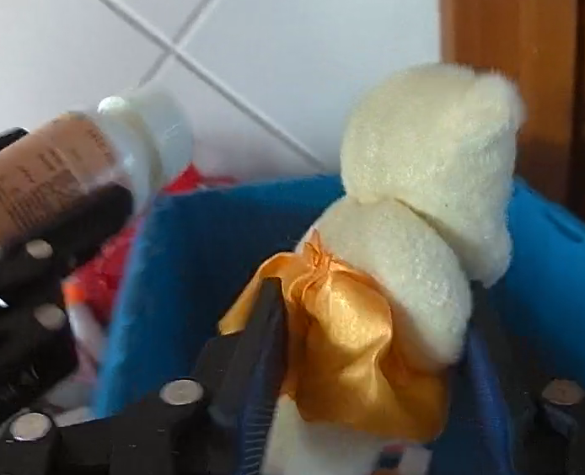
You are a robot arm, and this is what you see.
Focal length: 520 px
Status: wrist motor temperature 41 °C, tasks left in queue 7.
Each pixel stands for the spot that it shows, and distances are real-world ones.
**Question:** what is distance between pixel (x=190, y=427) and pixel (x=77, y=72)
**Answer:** 79.6 centimeters

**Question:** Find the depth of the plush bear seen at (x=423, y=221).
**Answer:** 11.1 centimeters

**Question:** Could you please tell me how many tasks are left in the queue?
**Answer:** There are 7 tasks left in the queue.

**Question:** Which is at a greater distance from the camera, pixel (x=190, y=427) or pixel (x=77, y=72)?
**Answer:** pixel (x=77, y=72)

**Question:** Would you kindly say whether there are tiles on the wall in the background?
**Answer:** Yes, white tiles

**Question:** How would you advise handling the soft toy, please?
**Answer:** Grip it gently around its body

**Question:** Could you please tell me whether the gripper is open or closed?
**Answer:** Open, around the plush toy

